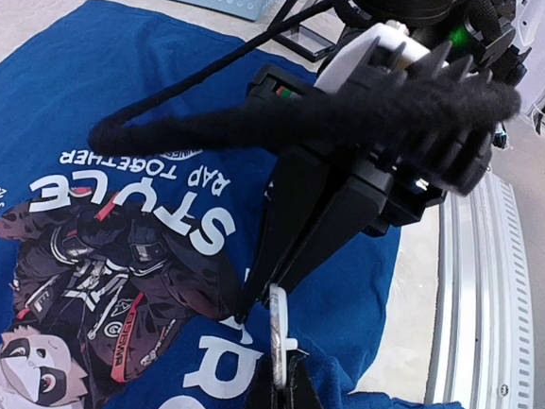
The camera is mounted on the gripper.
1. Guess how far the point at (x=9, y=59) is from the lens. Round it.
10 in
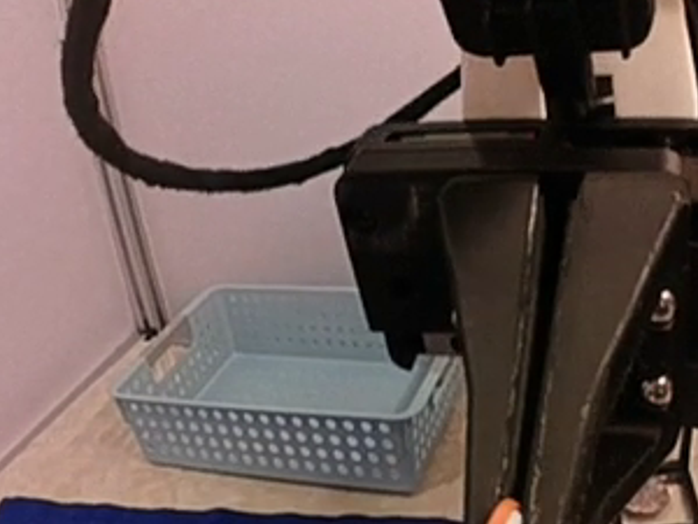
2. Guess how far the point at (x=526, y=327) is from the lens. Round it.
5 in
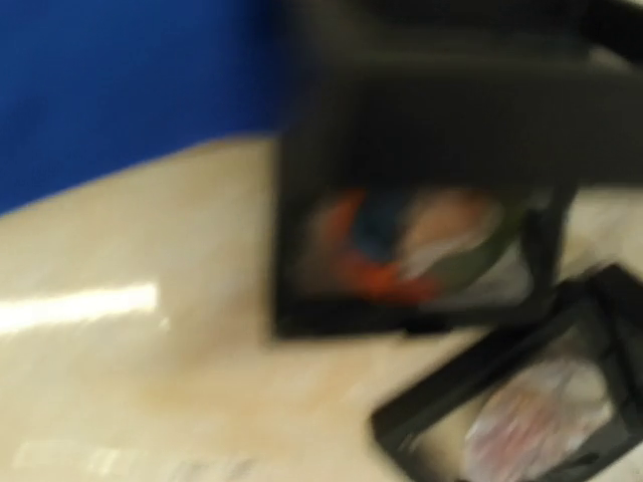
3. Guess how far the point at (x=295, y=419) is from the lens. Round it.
5 in
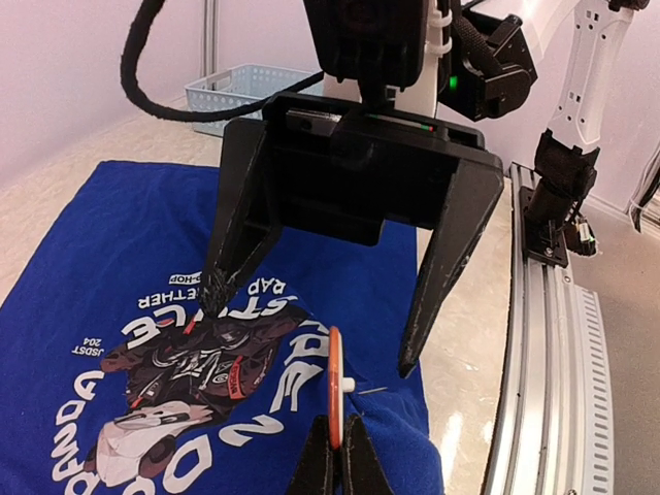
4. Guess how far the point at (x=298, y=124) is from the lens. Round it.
6 in
